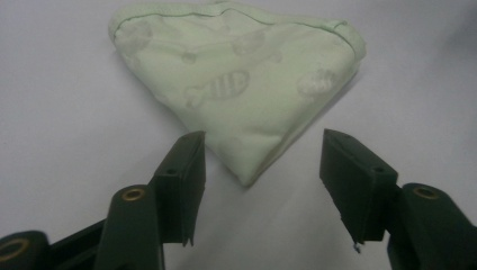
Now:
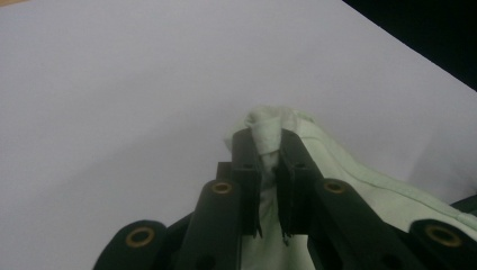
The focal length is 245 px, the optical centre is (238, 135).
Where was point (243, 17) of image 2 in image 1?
out of view
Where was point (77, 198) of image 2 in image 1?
out of view
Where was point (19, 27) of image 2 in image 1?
out of view
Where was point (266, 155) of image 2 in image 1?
moved
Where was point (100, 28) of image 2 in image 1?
out of view
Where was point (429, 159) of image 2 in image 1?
out of view
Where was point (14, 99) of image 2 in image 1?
out of view
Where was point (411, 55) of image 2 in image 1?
out of view
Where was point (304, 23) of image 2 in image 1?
out of view
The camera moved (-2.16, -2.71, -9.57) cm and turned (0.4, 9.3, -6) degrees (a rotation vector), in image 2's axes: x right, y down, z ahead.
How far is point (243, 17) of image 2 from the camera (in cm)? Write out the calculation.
Same point in image 1: out of view, so can't triangulate
Estimated depth ≈ 34.6 cm
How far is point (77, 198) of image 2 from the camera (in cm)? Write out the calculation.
Same point in image 1: out of view, so can't triangulate
Estimated depth ≈ 18.7 cm
